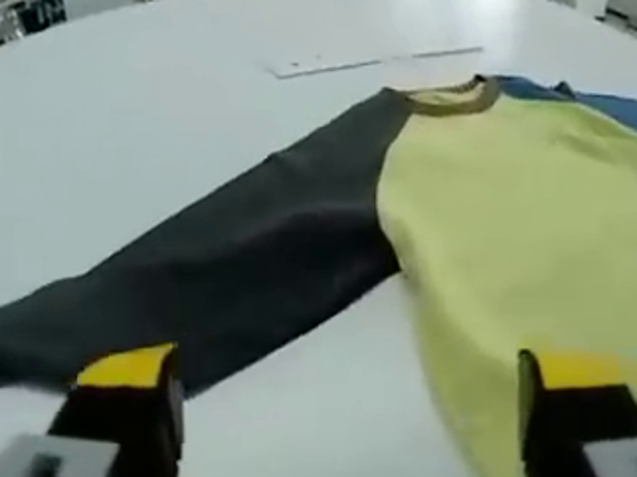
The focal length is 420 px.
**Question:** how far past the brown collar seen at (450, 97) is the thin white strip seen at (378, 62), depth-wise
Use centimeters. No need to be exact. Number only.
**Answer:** 8

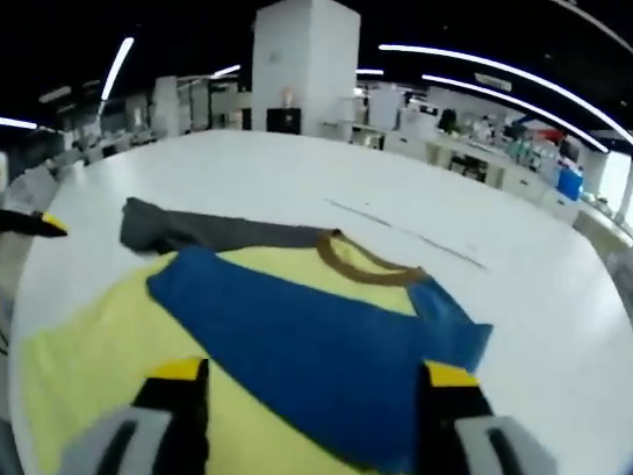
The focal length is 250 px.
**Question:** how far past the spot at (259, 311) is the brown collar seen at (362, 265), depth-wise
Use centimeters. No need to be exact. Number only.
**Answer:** 7

